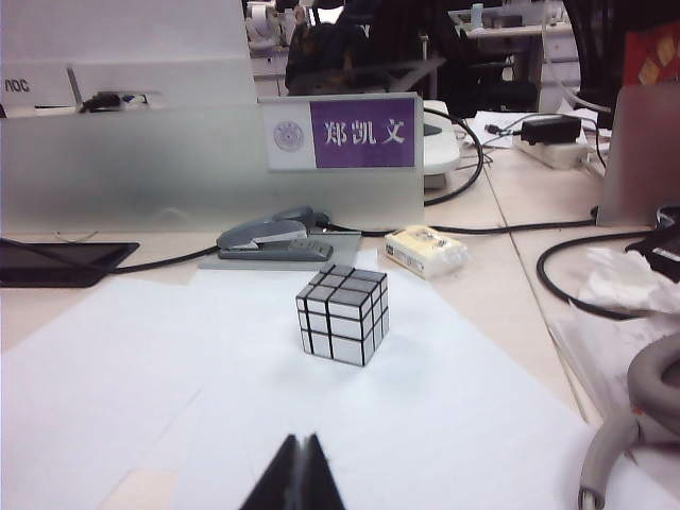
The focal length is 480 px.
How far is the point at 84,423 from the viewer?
0.360 meters

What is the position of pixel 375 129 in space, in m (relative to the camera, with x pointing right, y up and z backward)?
(0.034, 0.145, -0.562)

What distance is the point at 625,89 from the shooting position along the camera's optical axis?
0.518 meters

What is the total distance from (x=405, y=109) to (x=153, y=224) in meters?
0.384

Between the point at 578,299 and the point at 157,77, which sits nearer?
the point at 578,299

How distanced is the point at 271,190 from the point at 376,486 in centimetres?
41.4

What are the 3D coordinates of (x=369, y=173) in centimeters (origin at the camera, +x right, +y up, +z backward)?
(2.8, 9.8, -59.2)

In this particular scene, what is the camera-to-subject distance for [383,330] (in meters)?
0.420

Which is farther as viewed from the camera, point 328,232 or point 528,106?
point 528,106

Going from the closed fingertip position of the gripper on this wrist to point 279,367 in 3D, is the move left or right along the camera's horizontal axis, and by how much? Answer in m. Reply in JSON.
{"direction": "left", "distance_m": 0.046}

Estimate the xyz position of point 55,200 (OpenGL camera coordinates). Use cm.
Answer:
(-40.8, 7.5, -68.3)

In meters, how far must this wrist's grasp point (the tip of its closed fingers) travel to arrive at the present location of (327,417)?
0.264

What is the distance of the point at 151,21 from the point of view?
27.09 inches

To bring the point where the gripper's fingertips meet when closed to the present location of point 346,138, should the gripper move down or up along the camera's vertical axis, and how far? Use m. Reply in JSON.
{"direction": "up", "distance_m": 0.173}

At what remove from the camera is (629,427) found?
0.951 feet

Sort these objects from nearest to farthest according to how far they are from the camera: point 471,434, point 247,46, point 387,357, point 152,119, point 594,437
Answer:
1. point 594,437
2. point 471,434
3. point 387,357
4. point 152,119
5. point 247,46

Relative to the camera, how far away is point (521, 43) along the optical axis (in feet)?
11.443

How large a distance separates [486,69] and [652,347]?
3.403m

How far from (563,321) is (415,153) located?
25.3 centimetres

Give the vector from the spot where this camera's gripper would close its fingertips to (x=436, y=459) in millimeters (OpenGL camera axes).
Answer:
(66, -94, -212)

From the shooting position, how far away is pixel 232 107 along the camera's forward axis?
58.1cm

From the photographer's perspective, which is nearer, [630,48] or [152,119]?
[630,48]

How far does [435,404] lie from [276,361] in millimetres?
136

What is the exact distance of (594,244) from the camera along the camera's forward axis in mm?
549

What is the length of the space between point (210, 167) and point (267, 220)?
0.131 metres

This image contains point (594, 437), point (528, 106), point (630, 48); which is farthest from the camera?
point (528, 106)

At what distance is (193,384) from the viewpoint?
39.0 centimetres
